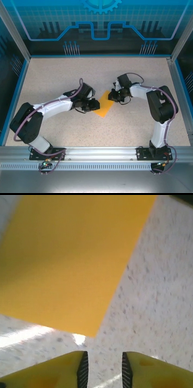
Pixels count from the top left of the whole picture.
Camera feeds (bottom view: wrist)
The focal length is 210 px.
The paper near (70, 245) sits 0.09 meters from the gripper's fingertips.
